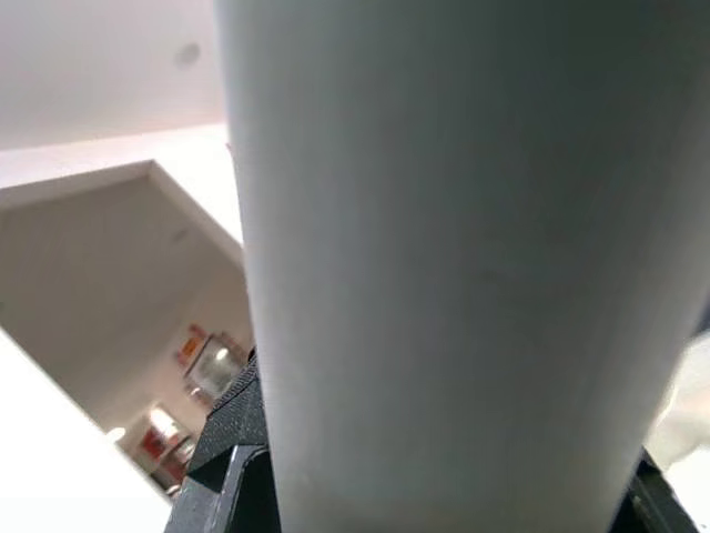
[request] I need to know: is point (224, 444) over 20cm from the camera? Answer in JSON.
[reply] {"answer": false}
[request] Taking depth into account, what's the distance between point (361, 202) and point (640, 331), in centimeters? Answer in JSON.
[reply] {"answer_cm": 3}
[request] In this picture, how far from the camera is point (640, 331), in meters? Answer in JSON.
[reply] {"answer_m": 0.05}
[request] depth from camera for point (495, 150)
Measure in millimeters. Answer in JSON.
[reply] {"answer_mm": 36}
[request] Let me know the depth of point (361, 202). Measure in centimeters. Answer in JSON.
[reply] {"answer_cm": 4}
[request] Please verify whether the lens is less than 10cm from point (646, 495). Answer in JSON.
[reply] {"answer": true}
